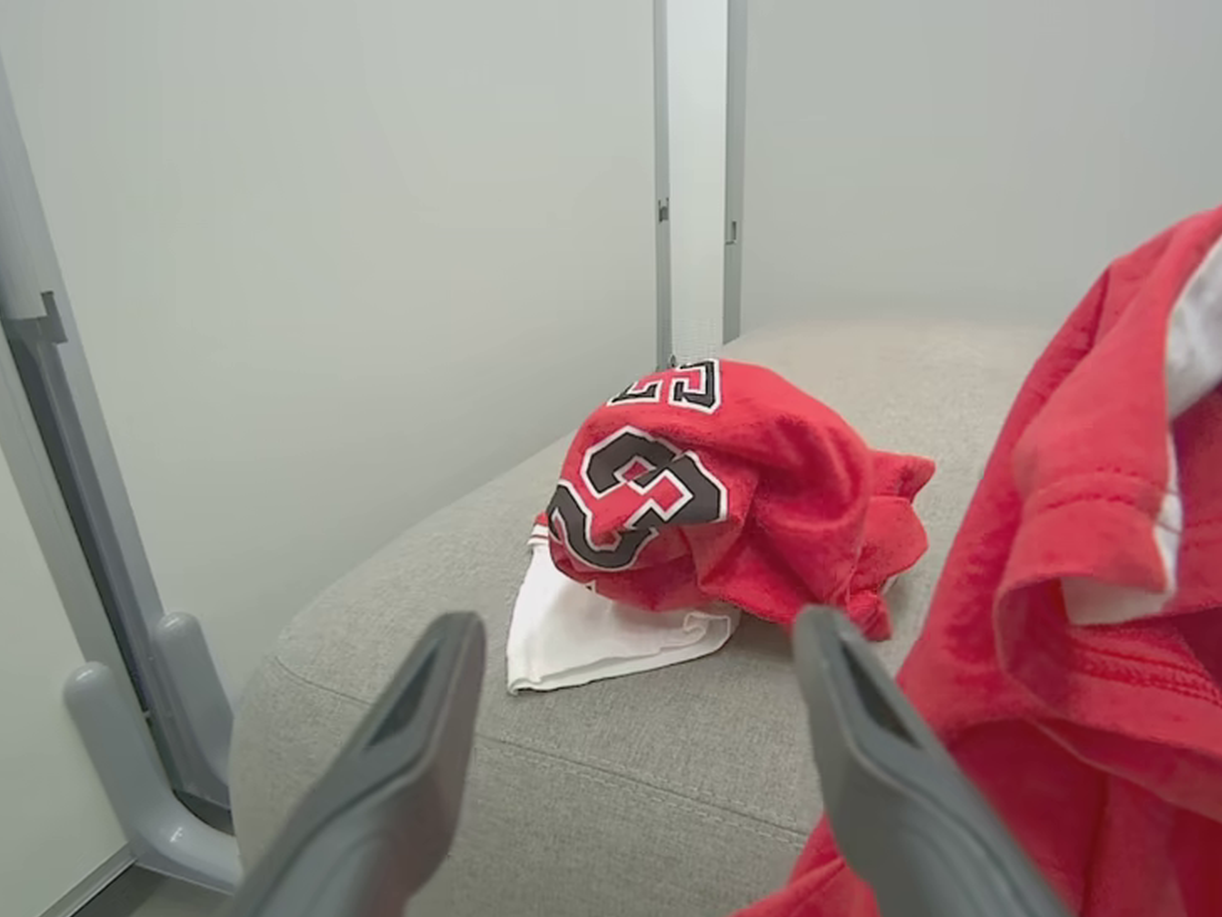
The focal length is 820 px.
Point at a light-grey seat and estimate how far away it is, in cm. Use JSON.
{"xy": [642, 787], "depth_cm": 34.3}
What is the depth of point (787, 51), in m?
1.268
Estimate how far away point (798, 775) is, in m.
0.330
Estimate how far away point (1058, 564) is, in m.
0.124
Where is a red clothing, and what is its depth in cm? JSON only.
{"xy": [724, 502], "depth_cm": 33.5}
